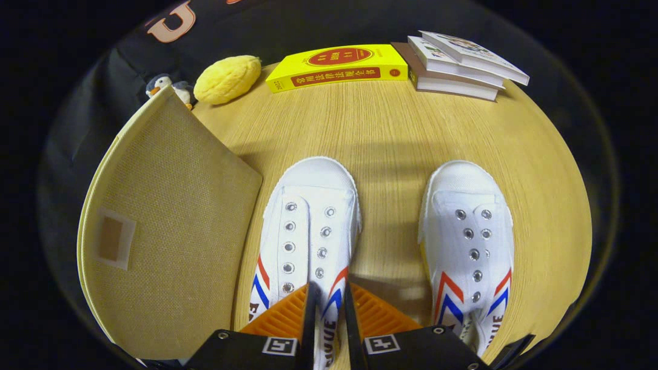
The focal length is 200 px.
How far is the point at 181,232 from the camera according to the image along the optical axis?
4.82 inches

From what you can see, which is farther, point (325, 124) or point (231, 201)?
point (325, 124)

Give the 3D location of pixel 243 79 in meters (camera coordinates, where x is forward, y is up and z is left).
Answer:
(0.351, 0.275, 0.184)

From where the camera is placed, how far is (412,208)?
179 mm

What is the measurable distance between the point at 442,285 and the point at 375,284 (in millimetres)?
65

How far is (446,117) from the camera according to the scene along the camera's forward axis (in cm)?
23.4

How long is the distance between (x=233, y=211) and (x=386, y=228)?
0.501 ft

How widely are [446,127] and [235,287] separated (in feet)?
1.13

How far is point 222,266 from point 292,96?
1.103 ft

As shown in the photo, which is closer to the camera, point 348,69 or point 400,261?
point 400,261

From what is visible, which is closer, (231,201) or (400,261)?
(400,261)

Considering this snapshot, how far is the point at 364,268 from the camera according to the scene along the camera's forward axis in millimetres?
157

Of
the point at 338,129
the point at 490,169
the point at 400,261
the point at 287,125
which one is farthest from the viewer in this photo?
the point at 287,125

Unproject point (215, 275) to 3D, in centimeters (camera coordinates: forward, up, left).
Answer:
(15.0, -9.6, 11.0)

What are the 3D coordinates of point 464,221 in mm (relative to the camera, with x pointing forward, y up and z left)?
(113, -26, -95)

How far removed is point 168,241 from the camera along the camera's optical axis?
109mm

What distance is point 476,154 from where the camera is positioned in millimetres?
193

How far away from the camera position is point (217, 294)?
146mm

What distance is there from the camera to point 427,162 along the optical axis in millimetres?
202

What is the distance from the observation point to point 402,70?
0.28m

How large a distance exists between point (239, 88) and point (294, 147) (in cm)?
26.7

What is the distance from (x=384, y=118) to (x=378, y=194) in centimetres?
13.3

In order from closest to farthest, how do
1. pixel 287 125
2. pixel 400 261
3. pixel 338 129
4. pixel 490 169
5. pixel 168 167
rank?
1. pixel 168 167
2. pixel 400 261
3. pixel 490 169
4. pixel 338 129
5. pixel 287 125
